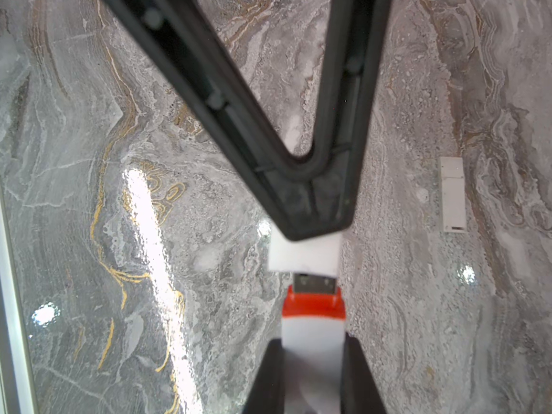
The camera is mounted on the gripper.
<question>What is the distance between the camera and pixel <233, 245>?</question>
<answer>Roughly 25cm.</answer>
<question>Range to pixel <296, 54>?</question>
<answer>It's 27cm away.</answer>
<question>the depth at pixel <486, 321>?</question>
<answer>Around 23cm.</answer>
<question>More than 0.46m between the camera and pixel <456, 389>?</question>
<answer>no</answer>
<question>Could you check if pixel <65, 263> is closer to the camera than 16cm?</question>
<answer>no</answer>
